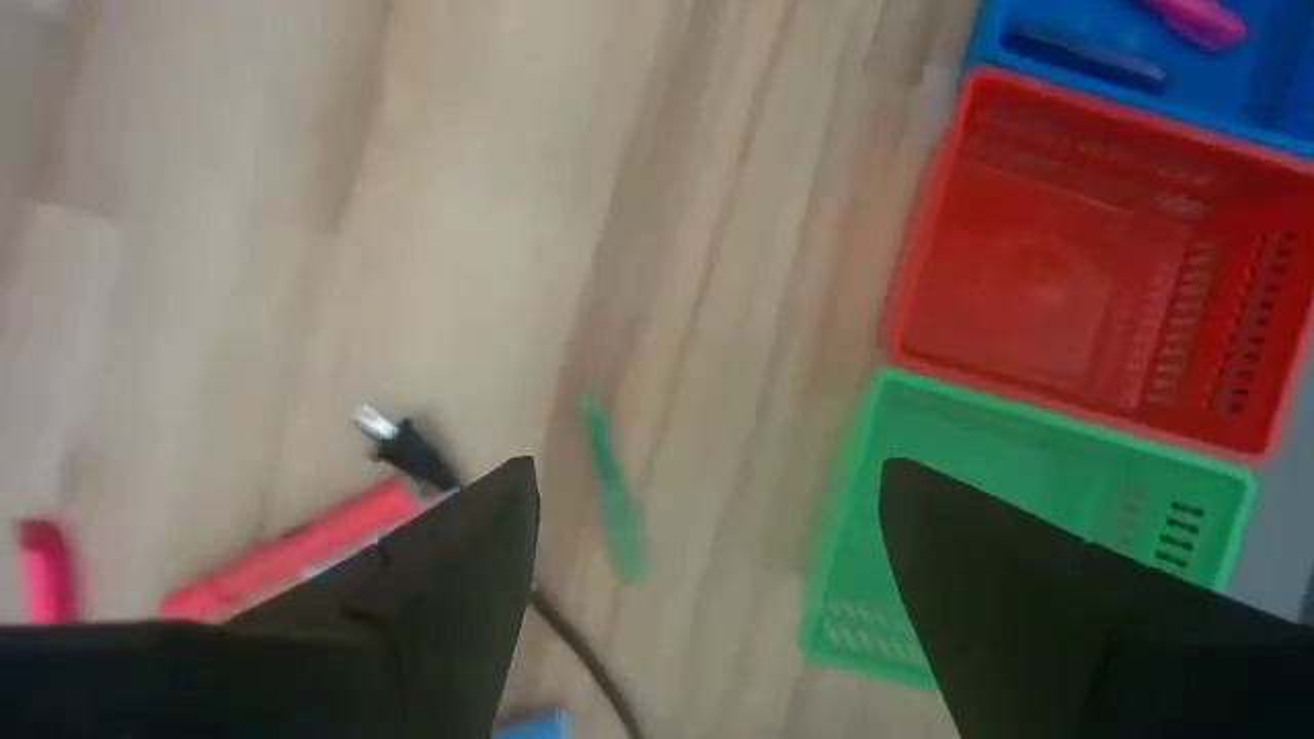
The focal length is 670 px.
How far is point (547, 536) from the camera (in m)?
0.302
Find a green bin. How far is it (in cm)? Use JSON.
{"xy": [1044, 471], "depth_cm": 30.4}
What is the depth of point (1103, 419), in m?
0.249
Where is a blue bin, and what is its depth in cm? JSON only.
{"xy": [1150, 42], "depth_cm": 29.6}
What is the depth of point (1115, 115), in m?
0.241
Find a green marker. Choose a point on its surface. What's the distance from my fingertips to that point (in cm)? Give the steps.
Where the fingertips would meet: at (715, 488), depth ≈ 10.9 cm
Green marker: at (612, 489), depth ≈ 30.0 cm
Ahead = object depth − fingertip depth = 30.0 − 10.9 = 19.1 cm
Right of the fingertips ≈ -2.8 cm
Down from the fingertips ≈ 3.3 cm
Total distance = √(ahead² + right² + down²) = √(19.1² + (-2.8)² + 3.3²) = 19.6 cm
